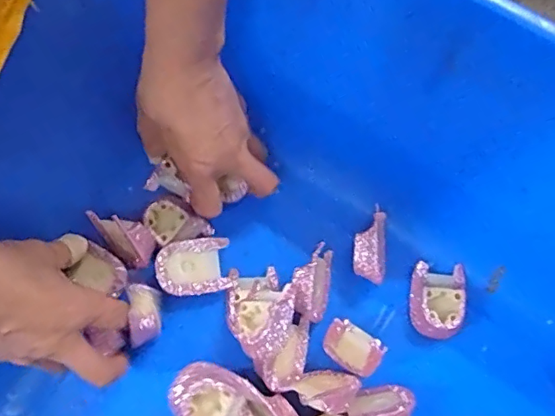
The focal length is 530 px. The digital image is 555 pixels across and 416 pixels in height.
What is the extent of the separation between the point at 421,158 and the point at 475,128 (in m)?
0.045

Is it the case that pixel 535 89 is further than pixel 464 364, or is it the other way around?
pixel 464 364

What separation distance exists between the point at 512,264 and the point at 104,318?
292 mm

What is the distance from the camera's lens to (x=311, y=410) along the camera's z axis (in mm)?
368

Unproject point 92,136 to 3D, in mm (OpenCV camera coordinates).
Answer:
(-134, -52, 381)

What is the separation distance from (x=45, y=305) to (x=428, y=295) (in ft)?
0.850

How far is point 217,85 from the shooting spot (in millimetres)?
350

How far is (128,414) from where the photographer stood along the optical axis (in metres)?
0.392

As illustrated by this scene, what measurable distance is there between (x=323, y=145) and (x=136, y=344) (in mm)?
203

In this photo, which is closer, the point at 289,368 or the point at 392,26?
the point at 392,26

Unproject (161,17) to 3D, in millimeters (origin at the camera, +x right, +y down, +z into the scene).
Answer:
(-65, -108, 298)

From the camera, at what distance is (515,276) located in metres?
0.389

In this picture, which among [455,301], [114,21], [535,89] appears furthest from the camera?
[455,301]

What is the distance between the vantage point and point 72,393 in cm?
39.5

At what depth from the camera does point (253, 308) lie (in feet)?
1.204

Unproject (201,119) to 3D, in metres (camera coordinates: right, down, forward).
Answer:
(-0.050, -0.058, 0.347)

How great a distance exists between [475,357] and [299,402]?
139 millimetres

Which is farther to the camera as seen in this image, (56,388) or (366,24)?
(56,388)

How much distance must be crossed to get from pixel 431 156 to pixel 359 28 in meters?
0.102

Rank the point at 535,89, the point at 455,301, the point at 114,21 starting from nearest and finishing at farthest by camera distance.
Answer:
the point at 535,89
the point at 114,21
the point at 455,301

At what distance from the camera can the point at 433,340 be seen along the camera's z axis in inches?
15.63

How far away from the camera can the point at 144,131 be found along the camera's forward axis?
1.222 ft

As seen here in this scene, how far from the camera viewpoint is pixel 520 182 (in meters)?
0.350
